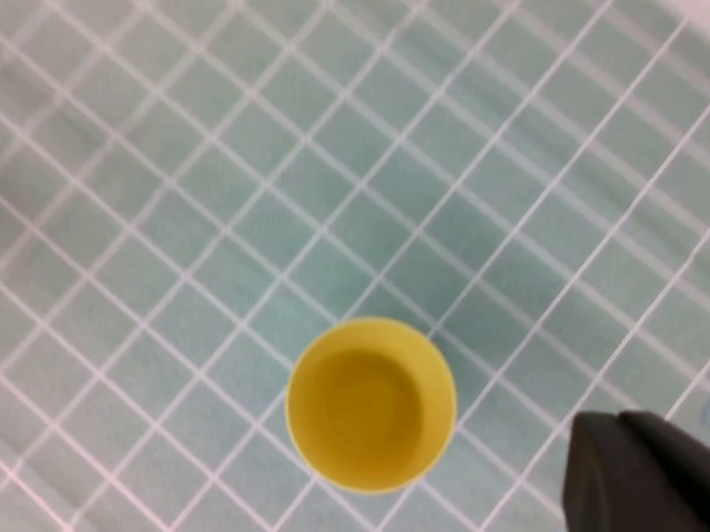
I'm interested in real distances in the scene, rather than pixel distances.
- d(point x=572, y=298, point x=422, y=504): 16 cm.
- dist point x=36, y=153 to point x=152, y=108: 8 cm.
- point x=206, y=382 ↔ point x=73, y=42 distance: 26 cm.
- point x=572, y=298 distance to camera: 44 cm.
